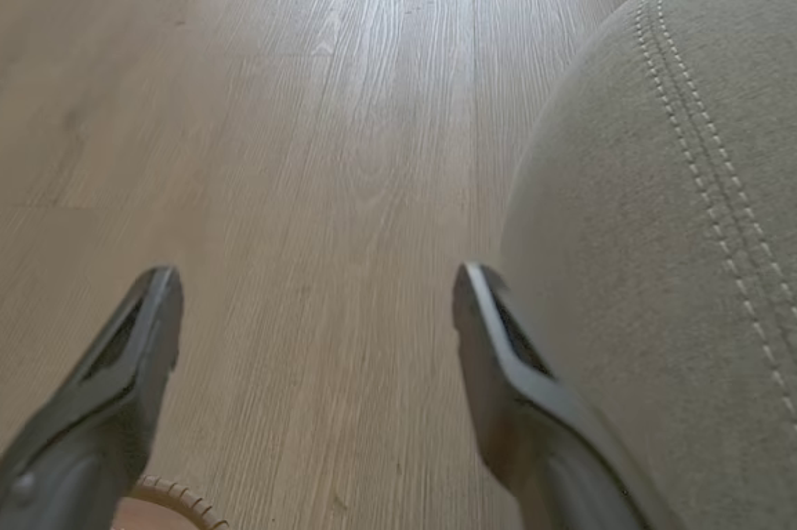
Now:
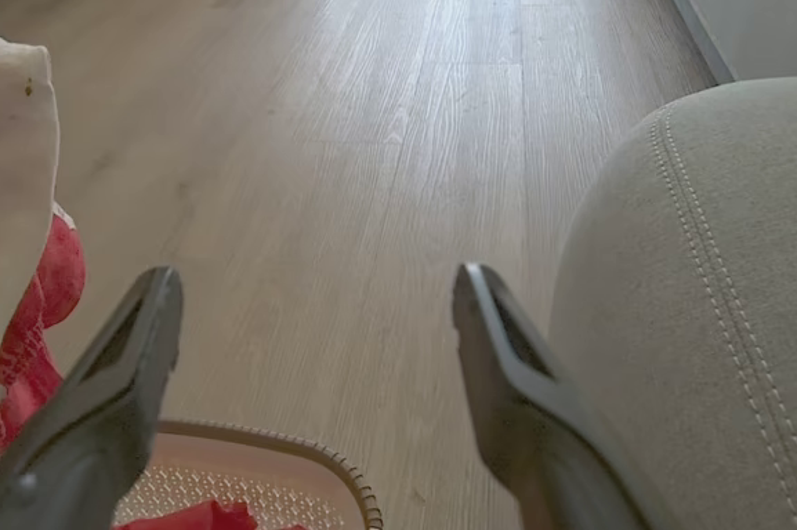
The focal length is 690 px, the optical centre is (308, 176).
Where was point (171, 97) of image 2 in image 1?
[67, 9]
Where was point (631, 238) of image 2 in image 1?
[610, 206]
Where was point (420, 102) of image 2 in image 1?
[355, 5]
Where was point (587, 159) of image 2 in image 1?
[545, 64]
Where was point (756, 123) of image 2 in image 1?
out of view
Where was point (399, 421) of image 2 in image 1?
[318, 403]
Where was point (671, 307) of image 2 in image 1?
[684, 346]
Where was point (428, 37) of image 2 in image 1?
out of view
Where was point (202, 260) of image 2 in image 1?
[91, 207]
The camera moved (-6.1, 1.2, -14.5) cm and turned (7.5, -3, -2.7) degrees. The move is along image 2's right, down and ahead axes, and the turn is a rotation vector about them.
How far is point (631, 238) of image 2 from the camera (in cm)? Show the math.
Match in image 1: (610, 206)
Lens distortion: small
Without the rotation = (610, 206) rotated by (-7.5, 3, 2.7) degrees = (655, 315)
Shift in y = 315 - 238 = 77 px
Pixels from centre = 315 - 176 = 139 px
Depth = (focal length * move down - pixels from centre * move ahead) / shift = (690 * 1.2 - 139 * (-14.5)) / 77 = (828 - (-2015.5)) / 77 = 2843.5 / 77 = 36.9 cm
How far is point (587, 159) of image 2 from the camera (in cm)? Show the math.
Match in image 1: (545, 64)
Lens distortion: small
Without the rotation = (545, 64) rotated by (-7.5, 3, 2.7) degrees = (586, 166)
Shift in y = 166 - 159 = 7 px, too small to triangulate
Depth by eye: about 96.4 cm
